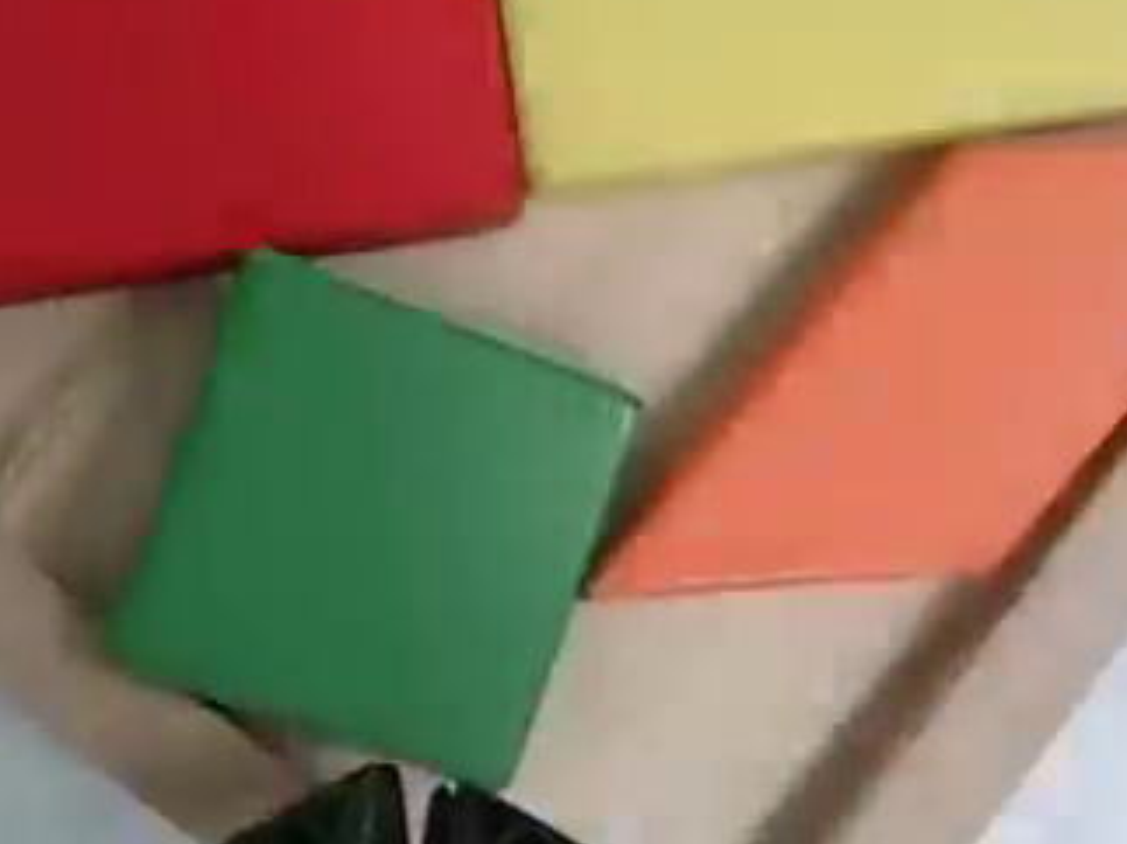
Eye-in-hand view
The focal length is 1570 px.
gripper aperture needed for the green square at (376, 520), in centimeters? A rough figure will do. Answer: 4 cm
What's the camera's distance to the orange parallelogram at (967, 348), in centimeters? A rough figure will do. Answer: 13 cm
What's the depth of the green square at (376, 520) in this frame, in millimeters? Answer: 134 mm
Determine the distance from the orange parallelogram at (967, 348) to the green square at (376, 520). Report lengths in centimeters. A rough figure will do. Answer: 5 cm
